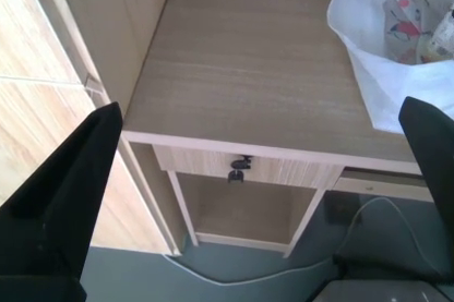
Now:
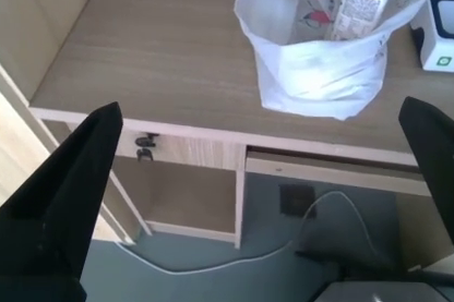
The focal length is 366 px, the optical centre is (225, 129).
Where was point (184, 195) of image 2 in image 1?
[233, 205]
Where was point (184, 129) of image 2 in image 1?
[291, 152]
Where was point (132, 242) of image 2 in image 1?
[179, 253]
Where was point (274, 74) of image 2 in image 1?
[390, 94]
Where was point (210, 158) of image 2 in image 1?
[299, 178]
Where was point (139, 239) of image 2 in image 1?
[185, 250]
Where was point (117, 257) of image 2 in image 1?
[162, 269]
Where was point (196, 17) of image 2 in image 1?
[279, 30]
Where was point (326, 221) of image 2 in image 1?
[374, 229]
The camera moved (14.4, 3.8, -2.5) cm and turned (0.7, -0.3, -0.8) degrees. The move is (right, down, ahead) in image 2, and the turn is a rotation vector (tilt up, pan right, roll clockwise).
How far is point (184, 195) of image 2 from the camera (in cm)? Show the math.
Same point in image 1: (233, 205)
Lens distortion: small
Without the rotation = (233, 205) rotated by (-0.7, 0.3, 0.8) degrees = (234, 210)
Disparity in x = 234 - 184 = 50 px
Pixels from centre = 234 - 225 = 9 px
Depth = (focal length * move right - pixels from centre * move ahead) / disparity = (366 * 14.4 - 9 * (-2.5)) / 50 = (5270.4 - (-22.5)) / 50 = 5292.9 / 50 = 105.9 cm
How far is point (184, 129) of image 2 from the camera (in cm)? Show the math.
Same point in image 1: (291, 152)
Lens distortion: small
Without the rotation = (291, 152) rotated by (-0.7, 0.3, 0.8) degrees = (293, 157)
Disparity in x = 293 - 184 = 109 px
Pixels from centre = 293 - 225 = 68 px
Depth = (focal length * move right - pixels from centre * move ahead) / disparity = (366 * 14.4 - 68 * (-2.5)) / 109 = (5270.4 - (-170)) / 109 = 5440.4 / 109 = 49.9 cm
